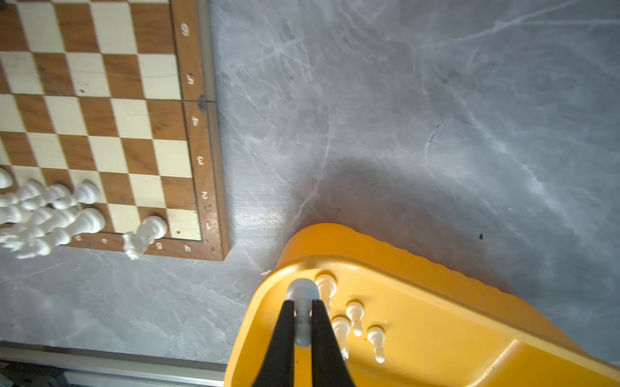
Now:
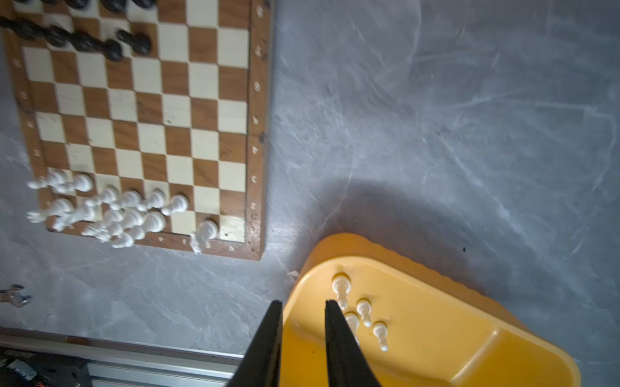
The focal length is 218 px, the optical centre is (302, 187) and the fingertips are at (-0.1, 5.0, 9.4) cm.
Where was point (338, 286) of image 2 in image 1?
[320, 288]
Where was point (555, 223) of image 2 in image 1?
[609, 196]
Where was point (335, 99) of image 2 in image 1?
[298, 43]
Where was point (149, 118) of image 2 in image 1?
[57, 89]
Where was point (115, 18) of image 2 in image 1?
out of view
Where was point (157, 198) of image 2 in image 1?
[85, 192]
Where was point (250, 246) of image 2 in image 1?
[209, 244]
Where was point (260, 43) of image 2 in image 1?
out of view
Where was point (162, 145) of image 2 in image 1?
[81, 124]
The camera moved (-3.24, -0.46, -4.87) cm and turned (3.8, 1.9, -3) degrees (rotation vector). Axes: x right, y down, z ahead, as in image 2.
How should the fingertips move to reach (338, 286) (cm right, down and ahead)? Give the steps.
Same point in image 1: (320, 288)
Lens distortion: small
With the camera's turn undone = (320, 288) rotated by (-3.8, -1.9, 3) degrees = (307, 307)
Disparity in x = 307 - 338 = -31 px
Pixels from centre = 307 - 302 = 5 px
Depth = (focal length * move right - pixels from centre * move ahead) / disparity = (218 * (-3.24) - 5 * (-4.87)) / (-31) = (-706.32 - (-24.35)) / (-31) = -681.97 / (-31) = 22.0 cm
Right of the camera ~ 3.6 cm
Down from the camera ~ 9.4 cm
From the fingertips = (right, down, depth) - fingertips = (3.6, 9.4, 22.0) - (-0.1, 5.0, 9.4) = (3.7, 4.4, 12.6) cm
Between the fingers? no
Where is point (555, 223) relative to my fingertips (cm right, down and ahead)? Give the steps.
Same point in image 1: (609, 196)
Lens distortion: small
With the camera's turn undone = (609, 196) rotated by (-3.8, -1.9, 3) degrees = (589, 225)
Disparity in x = 589 - 555 = 34 px
Pixels from centre = 589 - 302 = 287 px
Depth = (focal length * move right - pixels from centre * move ahead) / disparity = (218 * (-3.24) - 287 * (-4.87)) / 34 = (-706.32 - (-1397.69)) / 34 = 691.37 / 34 = 20.3 cm
Right of the camera ~ 23.7 cm
Down from the camera ~ 3.2 cm
From the fingertips = (right, down, depth) - fingertips = (23.7, 3.2, 20.3) - (-0.1, 5.0, 9.4) = (23.8, -1.8, 10.9) cm
Between the fingers? no
